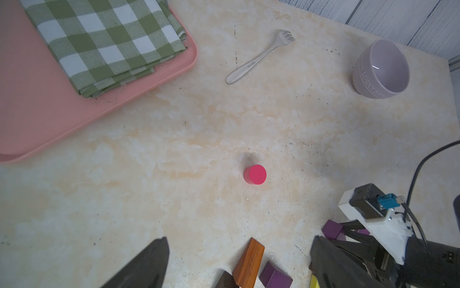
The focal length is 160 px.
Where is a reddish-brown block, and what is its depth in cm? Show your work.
Position in the image: (246, 269)
Edge pixels: (239, 260), (259, 266)
Span in the image = sqrt((259 - 239)^2 + (266 - 260)^2) = 21 px
Physical span: about 3.3 cm
Depth = focal length * physical span / span in the image = 160 * 3.3 / 21 = 25.1 cm
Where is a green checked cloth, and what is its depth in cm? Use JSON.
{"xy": [107, 39], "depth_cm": 23.6}
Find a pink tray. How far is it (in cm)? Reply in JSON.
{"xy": [43, 110], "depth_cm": 21.5}
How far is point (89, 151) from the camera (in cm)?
22.5
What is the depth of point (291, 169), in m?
0.305
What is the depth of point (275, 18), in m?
0.348
